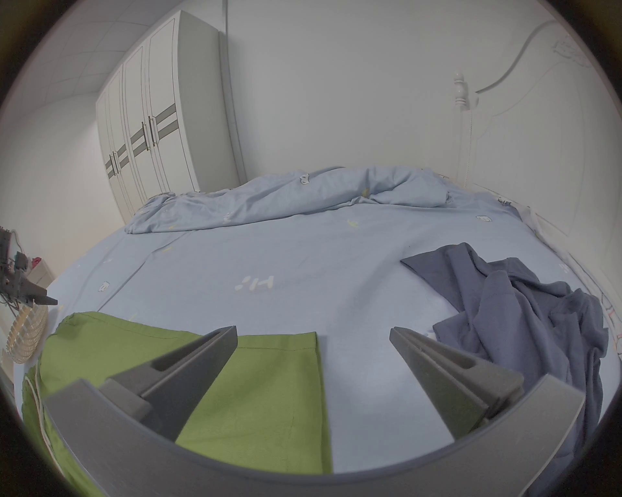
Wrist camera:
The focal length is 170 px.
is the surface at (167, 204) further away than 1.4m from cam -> No.
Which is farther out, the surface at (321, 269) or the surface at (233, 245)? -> The surface at (233, 245).
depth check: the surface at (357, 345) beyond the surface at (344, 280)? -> No.
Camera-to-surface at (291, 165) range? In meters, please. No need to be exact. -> ~1.28m.
